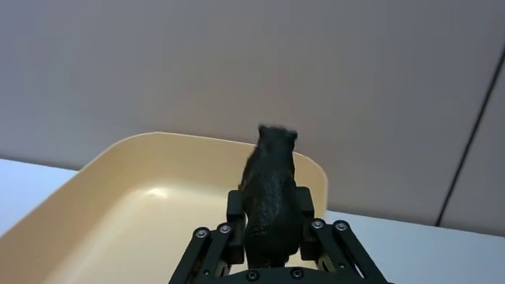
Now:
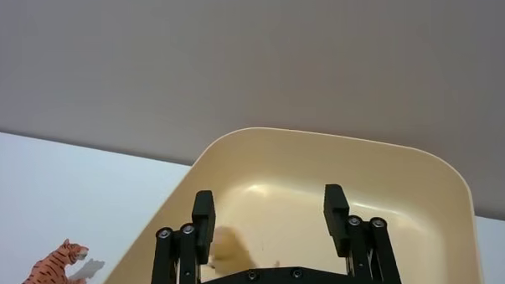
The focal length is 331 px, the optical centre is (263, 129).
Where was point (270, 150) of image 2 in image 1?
[173, 151]
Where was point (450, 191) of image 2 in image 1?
[317, 182]
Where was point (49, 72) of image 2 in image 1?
out of view
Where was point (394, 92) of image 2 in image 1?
[275, 101]
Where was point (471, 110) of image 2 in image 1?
[332, 117]
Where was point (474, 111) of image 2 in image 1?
[334, 118]
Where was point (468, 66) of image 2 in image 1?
[326, 81]
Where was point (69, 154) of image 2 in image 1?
out of view
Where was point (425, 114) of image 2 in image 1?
[299, 120]
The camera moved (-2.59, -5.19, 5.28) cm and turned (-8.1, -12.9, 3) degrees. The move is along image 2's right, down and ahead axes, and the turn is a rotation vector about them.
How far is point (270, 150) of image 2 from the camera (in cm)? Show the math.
In image 1: (173, 151)
Lens distortion: small
With the camera's turn undone = (173, 151) rotated by (8.1, 12.9, -3) degrees = (250, 107)
Shift in y = 107 - 150 = -43 px
Pixels from centre = 107 - 129 = -22 px
Depth = (focal length * move down - pixels from centre * move ahead) / shift = (331 * (-5.19) - (-22) * 5.28) / (-43) = (-1717.89 - (-116.16)) / (-43) = -1601.73 / (-43) = 37.2 cm
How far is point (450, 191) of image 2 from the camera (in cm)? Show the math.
In image 1: (317, 182)
Lens distortion: small
With the camera's turn undone = (317, 182) rotated by (8.1, 12.9, -3) degrees = (398, 131)
Shift in y = 131 - 191 = -60 px
Pixels from centre = 131 - 129 = 2 px
Depth = (focal length * move down - pixels from centre * move ahead) / shift = (331 * (-5.19) - 2 * 5.28) / (-60) = (-1717.89 - 10.56) / (-60) = -1728.45 / (-60) = 28.8 cm
